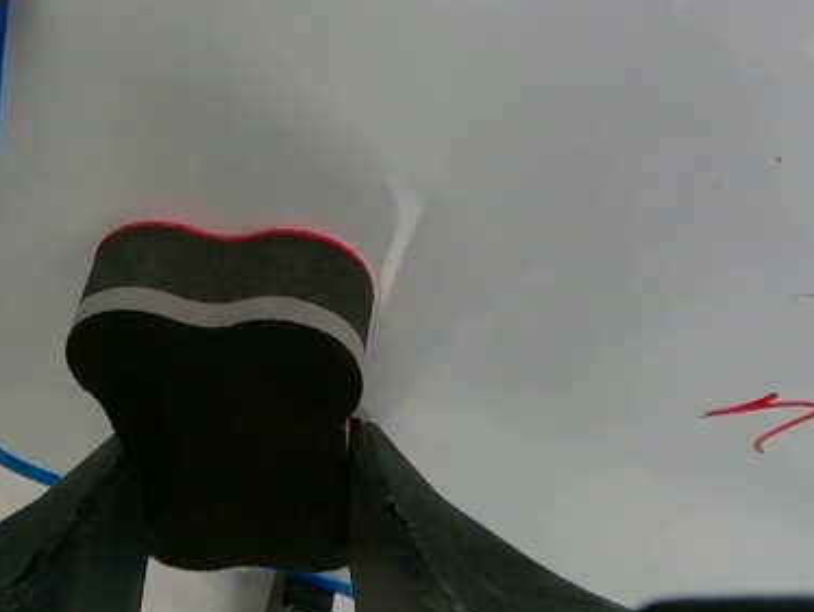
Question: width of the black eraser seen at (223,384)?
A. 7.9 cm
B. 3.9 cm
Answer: B. 3.9 cm

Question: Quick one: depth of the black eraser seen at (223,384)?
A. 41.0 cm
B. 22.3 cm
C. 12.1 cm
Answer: C. 12.1 cm

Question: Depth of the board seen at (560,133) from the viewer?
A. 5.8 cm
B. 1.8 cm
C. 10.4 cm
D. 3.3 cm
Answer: C. 10.4 cm

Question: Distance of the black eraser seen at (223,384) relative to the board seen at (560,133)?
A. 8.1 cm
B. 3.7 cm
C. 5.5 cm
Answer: C. 5.5 cm

